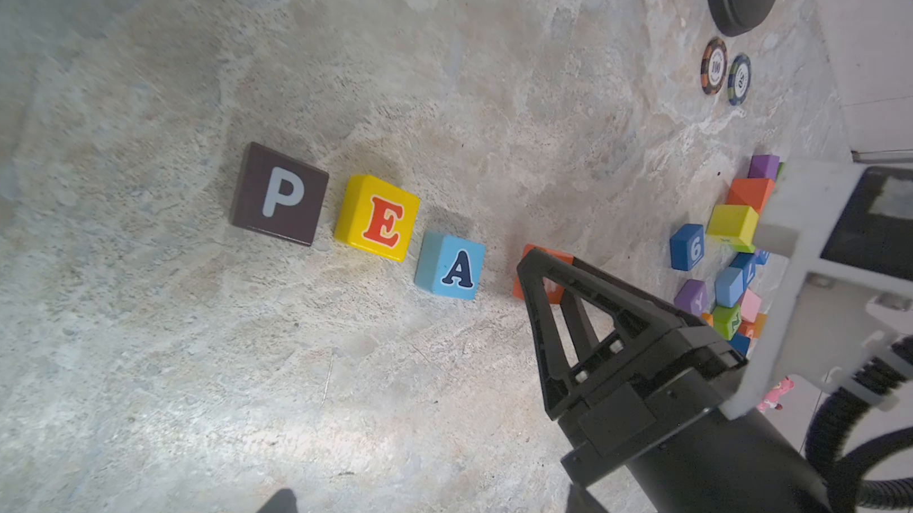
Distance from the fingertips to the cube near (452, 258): 11 centimetres.
